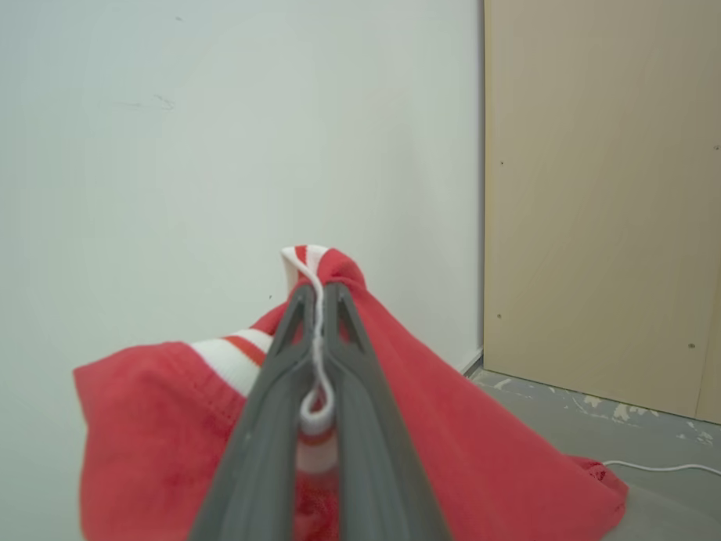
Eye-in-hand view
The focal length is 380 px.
pixel (x=2, y=290) distance to camera - 34.6 centimetres
pixel (x=129, y=174) distance from lens - 44.9 centimetres
farther object (pixel (x=484, y=119) | pixel (x=384, y=262)) - pixel (x=484, y=119)
pixel (x=129, y=174) distance from pixel (x=484, y=119) - 105.3 centimetres
pixel (x=232, y=74) observed depth - 55.5 centimetres
closer to viewer pixel (x=534, y=282) vs pixel (x=134, y=93) - pixel (x=134, y=93)
pixel (x=534, y=282) to pixel (x=134, y=93) straight line - 113.4 centimetres
